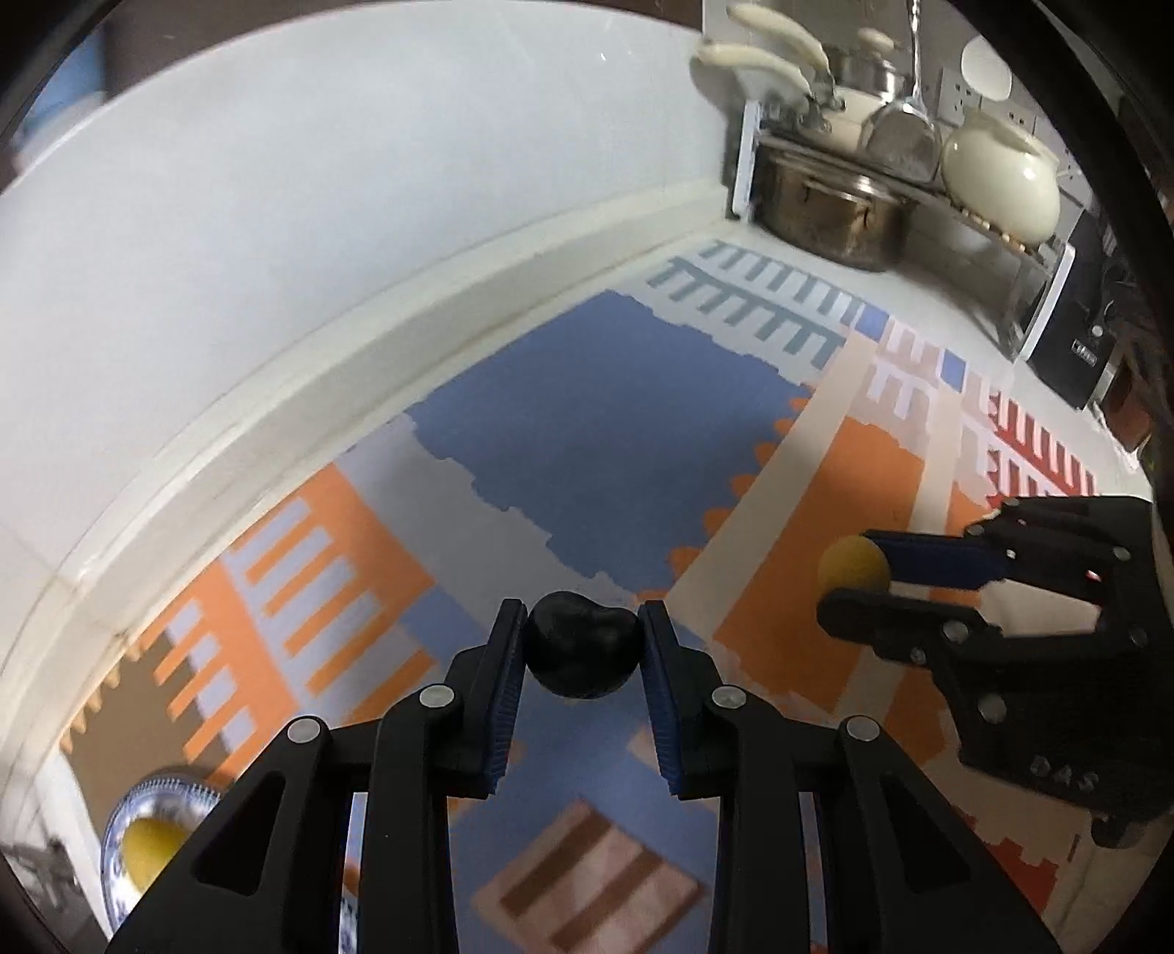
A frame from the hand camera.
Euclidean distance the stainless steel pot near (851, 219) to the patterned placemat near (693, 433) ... 369 millimeters
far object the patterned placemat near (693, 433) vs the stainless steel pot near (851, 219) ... the stainless steel pot
